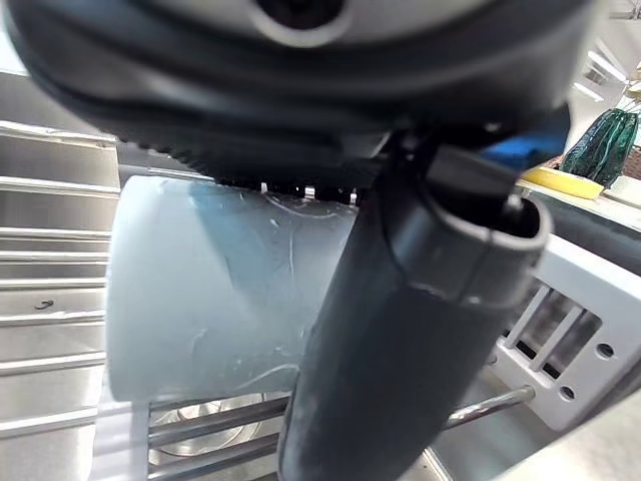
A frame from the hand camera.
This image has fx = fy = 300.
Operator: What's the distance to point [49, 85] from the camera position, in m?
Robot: The camera is separated from point [49, 85] by 0.051 m.
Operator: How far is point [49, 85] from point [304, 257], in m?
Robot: The actual distance between point [49, 85] and point [304, 257] is close to 0.064 m.
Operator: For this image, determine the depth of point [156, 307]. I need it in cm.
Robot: The depth of point [156, 307] is 8.1 cm.
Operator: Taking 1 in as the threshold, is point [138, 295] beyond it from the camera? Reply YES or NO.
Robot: YES
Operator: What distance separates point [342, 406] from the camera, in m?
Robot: From the viewpoint of this photo, point [342, 406] is 0.075 m away.
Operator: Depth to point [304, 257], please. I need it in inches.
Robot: Relative to the camera, point [304, 257] sits at a depth of 3.6 in.
